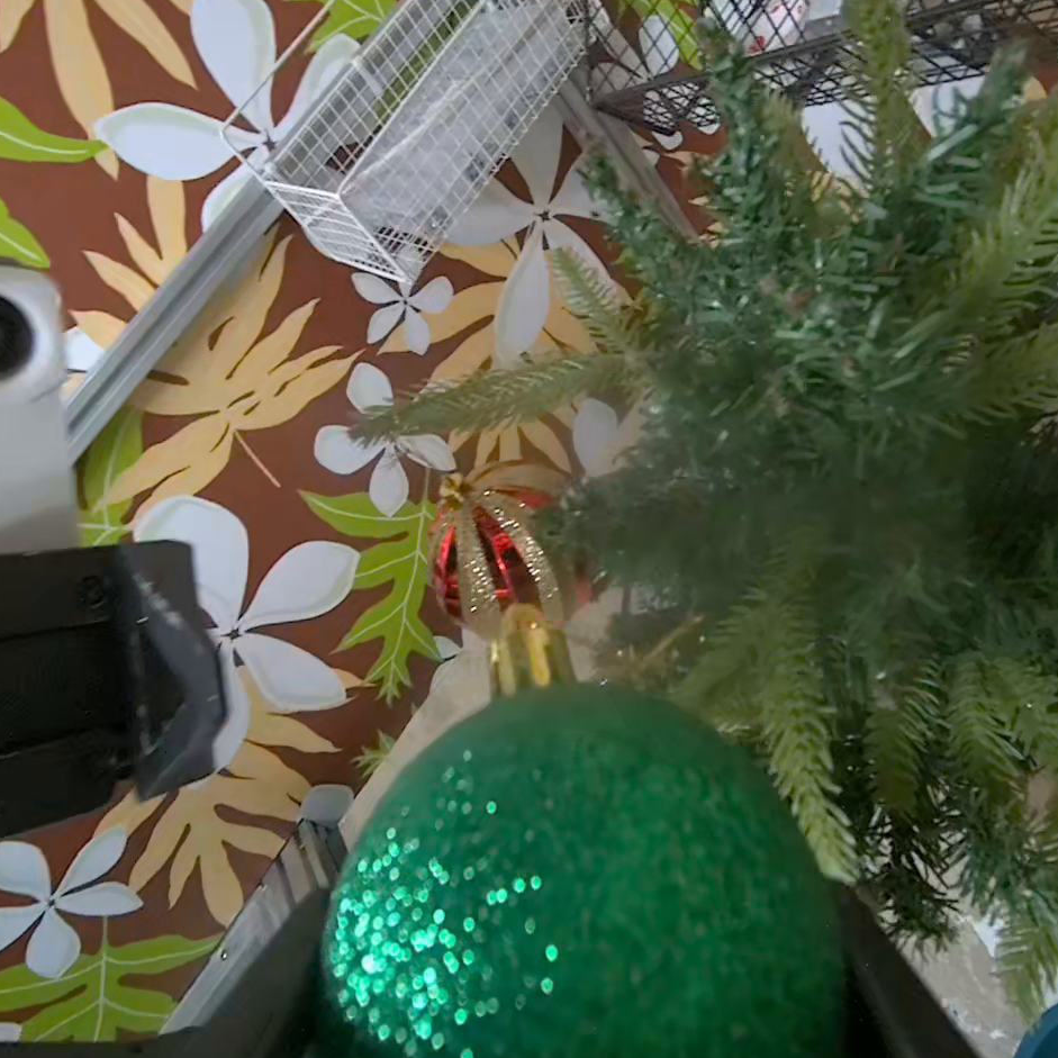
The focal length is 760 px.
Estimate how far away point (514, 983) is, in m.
0.066
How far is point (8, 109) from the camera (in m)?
0.547
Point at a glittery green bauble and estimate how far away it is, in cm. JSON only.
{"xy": [582, 1006], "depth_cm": 6.5}
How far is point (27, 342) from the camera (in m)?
0.201
